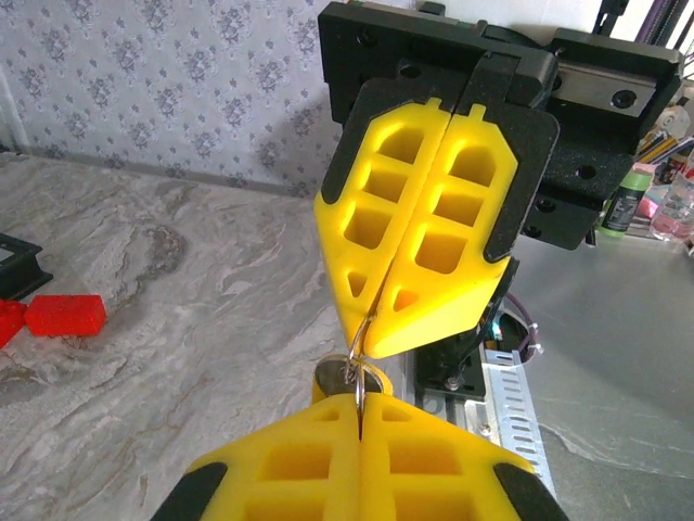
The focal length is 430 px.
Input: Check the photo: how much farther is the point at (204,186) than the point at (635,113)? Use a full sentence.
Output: The offset in depth of the point at (204,186) relative to the point at (635,113) is 57.0 centimeters.
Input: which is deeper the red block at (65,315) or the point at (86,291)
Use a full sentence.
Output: Between the red block at (65,315) and the point at (86,291), the greater distance from the camera belongs to the point at (86,291).
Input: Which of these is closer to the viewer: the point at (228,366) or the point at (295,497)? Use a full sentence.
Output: From the camera's viewpoint, the closer of the point at (228,366) and the point at (295,497) is the point at (295,497).
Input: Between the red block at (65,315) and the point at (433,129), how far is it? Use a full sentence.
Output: The Euclidean distance from the point at (433,129) to the red block at (65,315) measures 42.9 centimeters.
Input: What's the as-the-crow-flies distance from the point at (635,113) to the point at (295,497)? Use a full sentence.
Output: Measured in 3D, the distance from the point at (635,113) to the point at (295,497) is 13.0 centimeters.
